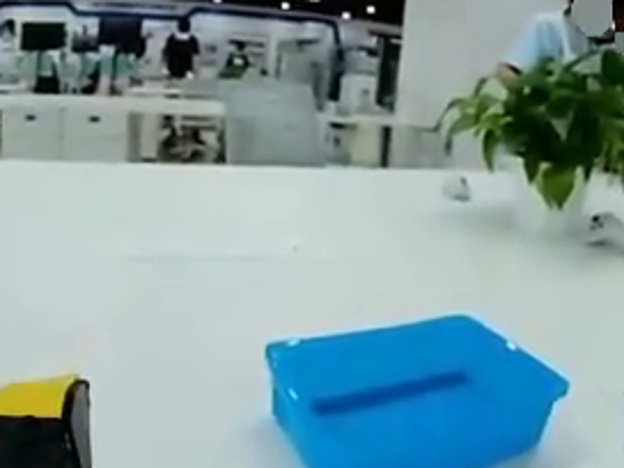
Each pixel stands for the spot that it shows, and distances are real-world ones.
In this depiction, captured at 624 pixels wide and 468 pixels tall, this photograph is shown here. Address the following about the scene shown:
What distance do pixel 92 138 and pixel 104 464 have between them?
100.28 inches

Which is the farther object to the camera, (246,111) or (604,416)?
(246,111)

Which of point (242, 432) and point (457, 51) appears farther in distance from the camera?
point (457, 51)

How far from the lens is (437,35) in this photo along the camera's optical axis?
3.098 metres

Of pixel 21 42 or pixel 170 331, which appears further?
pixel 21 42

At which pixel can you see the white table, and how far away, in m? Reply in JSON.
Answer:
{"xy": [65, 294], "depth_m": 0.454}

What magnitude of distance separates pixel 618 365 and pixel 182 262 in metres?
0.490

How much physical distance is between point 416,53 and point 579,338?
10.904ft

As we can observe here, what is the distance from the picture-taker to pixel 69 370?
0.340m

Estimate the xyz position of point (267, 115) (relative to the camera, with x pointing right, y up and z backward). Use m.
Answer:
(-0.180, 0.458, -1.856)

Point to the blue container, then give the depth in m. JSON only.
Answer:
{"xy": [411, 404], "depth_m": 0.340}

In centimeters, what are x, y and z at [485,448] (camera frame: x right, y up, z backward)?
(10.0, -13.5, -26.2)

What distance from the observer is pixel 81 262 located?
0.535m

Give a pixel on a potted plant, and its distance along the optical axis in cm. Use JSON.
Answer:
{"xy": [567, 120], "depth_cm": 64.0}

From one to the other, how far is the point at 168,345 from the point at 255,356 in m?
0.076

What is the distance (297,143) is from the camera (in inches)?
75.09

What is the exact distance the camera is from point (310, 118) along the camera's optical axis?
197.7cm

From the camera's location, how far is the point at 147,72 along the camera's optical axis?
5065 mm

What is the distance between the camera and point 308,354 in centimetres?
32.6

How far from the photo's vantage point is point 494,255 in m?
0.672
